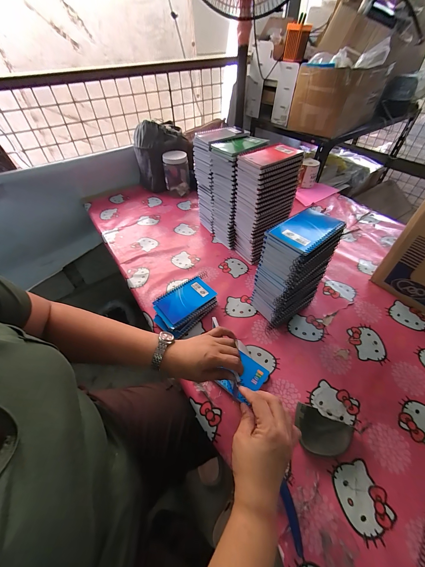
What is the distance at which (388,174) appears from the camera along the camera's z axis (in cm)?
148.5

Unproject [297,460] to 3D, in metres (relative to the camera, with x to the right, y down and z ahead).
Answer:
(0.138, 0.287, 0.367)

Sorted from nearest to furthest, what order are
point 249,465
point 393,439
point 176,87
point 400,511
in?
1. point 249,465
2. point 400,511
3. point 393,439
4. point 176,87

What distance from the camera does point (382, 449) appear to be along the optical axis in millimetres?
375

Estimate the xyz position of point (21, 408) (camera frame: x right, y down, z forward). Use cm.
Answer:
(-16.3, 10.7, 19.3)

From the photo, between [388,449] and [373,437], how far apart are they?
23mm

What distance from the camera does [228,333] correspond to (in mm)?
425

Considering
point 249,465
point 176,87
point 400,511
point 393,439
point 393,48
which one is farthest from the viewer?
point 176,87

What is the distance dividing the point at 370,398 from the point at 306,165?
0.895 m

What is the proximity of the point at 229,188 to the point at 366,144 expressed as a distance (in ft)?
4.912

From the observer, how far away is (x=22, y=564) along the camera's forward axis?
0.138 meters

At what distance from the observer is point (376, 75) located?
89.3 centimetres

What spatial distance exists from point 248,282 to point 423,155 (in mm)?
1563

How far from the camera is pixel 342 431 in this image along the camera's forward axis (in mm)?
378

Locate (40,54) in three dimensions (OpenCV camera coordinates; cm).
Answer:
(-94.1, -125.4, 123.9)

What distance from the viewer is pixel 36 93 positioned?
2.402 feet

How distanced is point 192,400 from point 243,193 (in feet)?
1.606

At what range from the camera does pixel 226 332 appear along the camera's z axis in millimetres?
423

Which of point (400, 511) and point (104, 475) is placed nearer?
point (104, 475)

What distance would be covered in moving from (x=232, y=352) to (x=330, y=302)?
342 mm

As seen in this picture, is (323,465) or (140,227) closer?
(323,465)

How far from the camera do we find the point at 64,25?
1.238 m

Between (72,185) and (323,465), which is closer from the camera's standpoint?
(323,465)
